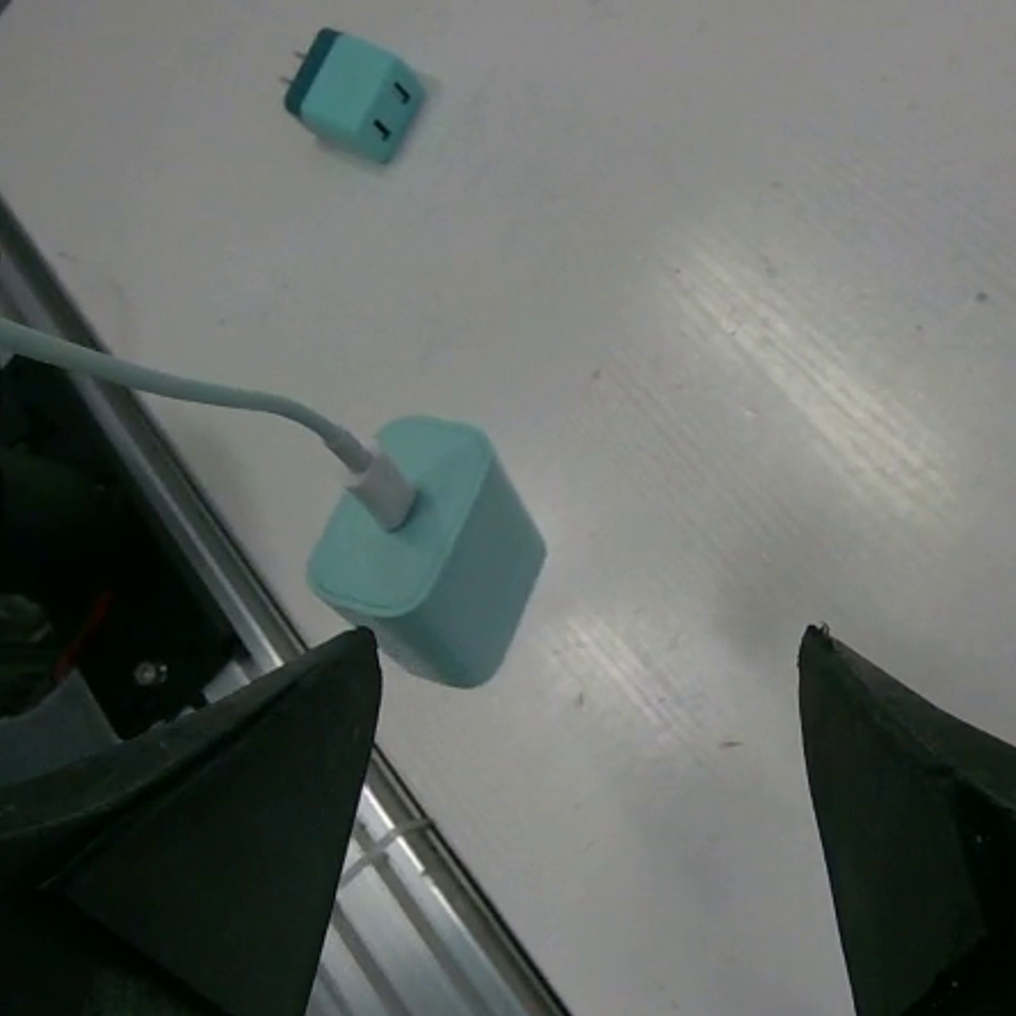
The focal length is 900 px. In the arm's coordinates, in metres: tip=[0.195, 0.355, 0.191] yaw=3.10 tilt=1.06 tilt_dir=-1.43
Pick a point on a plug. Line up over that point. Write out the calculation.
Plug: pixel (352, 90)
Going straight down, the gripper lands at: (771, 671)
Error right in the picture ≈ -0.164 m
Error up in the picture ≈ 0.244 m
Picture right, in the arm's axes = (cos(yaw), sin(yaw)) = (cos(3.10), sin(3.10)) = (-0.999, 0.042)
Picture up, in the arm's axes = (-sin(yaw), cos(yaw)) = (-0.042, -0.999)
Move = error right * picture right + error up * picture up = -0.164 * (-0.999, 0.042) + 0.244 * (-0.042, -0.999) = (0.154, -0.251) m
Goal = tip + move = (0.195, 0.355) + (0.154, -0.251) = (0.349, 0.104) m
Distance to move = sqrt(0.154^2 + (-0.251)^2) = 0.294 m
Lined up before the move (within 0.02 m)? 0.294 >= 0.02, so no
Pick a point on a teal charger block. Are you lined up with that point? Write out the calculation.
Teal charger block: pixel (469, 512)
Going straight down, the gripper lands at: (771, 671)
Error right in the picture ≈ -0.029 m
Error up in the picture ≈ 0.028 m
Picture right, in the arm's axes = (cos(yaw), sin(yaw)) = (cos(3.10), sin(3.10)) = (-0.999, 0.042)
Picture up, in the arm's axes = (-sin(yaw), cos(yaw)) = (-0.042, -0.999)
Move = error right * picture right + error up * picture up = -0.029 * (-0.999, 0.042) + 0.028 * (-0.042, -0.999) = (0.028, -0.029) m
Goal = tip + move = (0.195, 0.355) + (0.028, -0.029) = (0.223, 0.326) m
Distance to move = sqrt(0.028^2 + (-0.029)^2) = 0.040 m
Lined up (within 0.02 m)? 0.040 >= 0.02, so no
